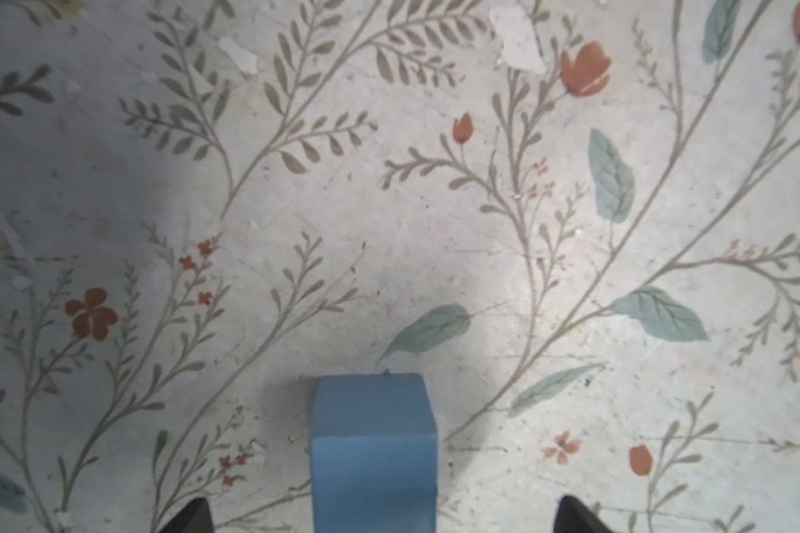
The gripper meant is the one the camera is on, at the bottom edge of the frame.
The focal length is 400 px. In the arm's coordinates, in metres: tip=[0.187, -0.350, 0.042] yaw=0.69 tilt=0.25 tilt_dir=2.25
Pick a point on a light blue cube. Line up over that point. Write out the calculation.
Light blue cube: pixel (374, 460)
Where the gripper would land: (378, 520)
Gap right in the picture: about -0.001 m
Gap up in the picture: about 0.015 m
Picture right, in the arm's axes = (cos(yaw), sin(yaw)) = (cos(0.69), sin(0.69)) = (0.771, 0.637)
Picture up, in the arm's axes = (-sin(yaw), cos(yaw)) = (-0.637, 0.771)
Move = gap right * picture right + gap up * picture up = -0.001 * (0.771, 0.637) + 0.015 * (-0.637, 0.771) = (-0.010, 0.011) m
Target = tip + move = (0.187, -0.350) + (-0.010, 0.011) = (0.177, -0.339) m
Distance to move = sqrt((-0.010)^2 + 0.011^2) = 0.015 m
Lined up to begin with (within 0.02 m)? 0.015 < 0.02, so yes
